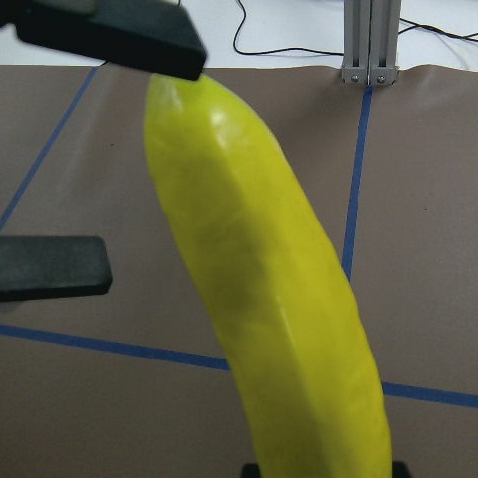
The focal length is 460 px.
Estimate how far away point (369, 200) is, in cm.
48.3
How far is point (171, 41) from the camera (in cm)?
10.7
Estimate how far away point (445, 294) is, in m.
0.417
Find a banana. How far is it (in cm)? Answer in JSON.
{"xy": [256, 249], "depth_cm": 11.6}
